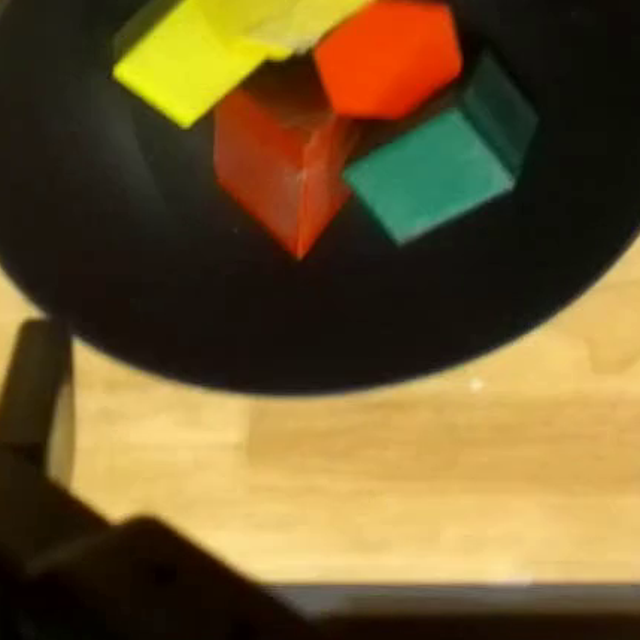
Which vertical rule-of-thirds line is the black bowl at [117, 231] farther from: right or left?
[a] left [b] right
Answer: [b]
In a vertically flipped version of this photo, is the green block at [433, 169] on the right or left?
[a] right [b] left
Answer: [a]
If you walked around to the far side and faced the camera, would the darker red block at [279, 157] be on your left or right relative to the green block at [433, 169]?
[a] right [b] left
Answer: [a]
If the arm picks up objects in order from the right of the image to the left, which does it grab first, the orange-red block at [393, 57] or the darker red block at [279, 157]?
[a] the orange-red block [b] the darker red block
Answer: [a]
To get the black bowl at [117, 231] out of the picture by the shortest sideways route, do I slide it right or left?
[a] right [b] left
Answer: [b]
